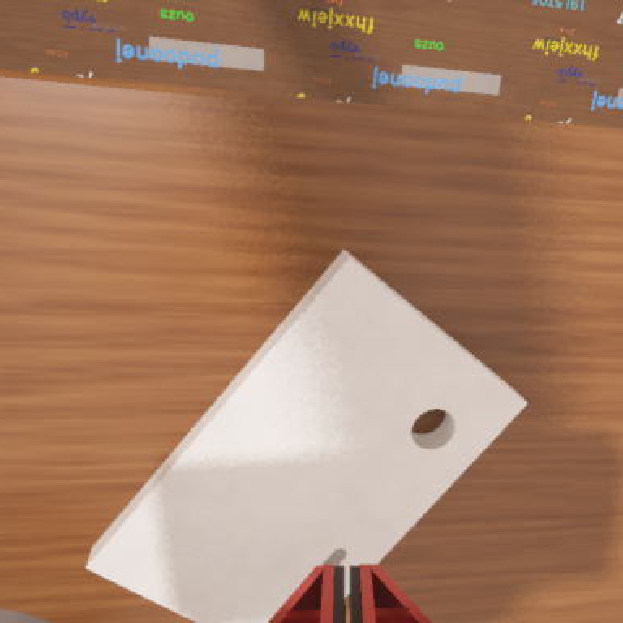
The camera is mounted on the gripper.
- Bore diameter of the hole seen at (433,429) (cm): 1.5
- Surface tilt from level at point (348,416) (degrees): 0
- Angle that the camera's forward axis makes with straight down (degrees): 20
